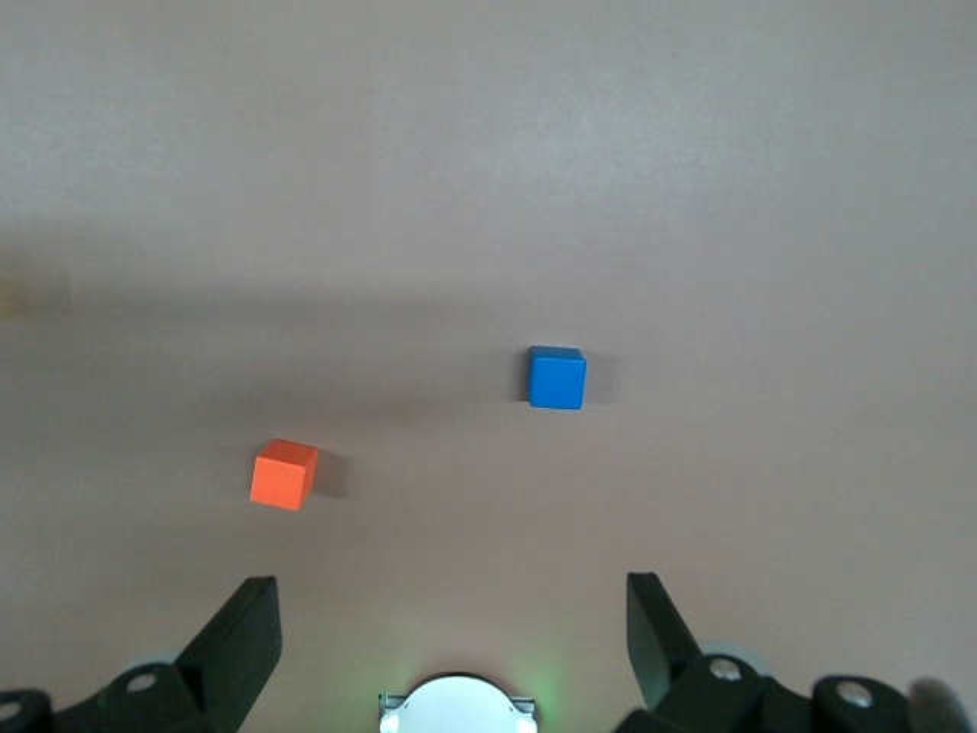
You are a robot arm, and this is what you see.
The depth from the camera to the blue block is 0.55m.
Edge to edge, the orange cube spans 0.06m.
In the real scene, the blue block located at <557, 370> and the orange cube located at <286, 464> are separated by 0.28m, point to point.
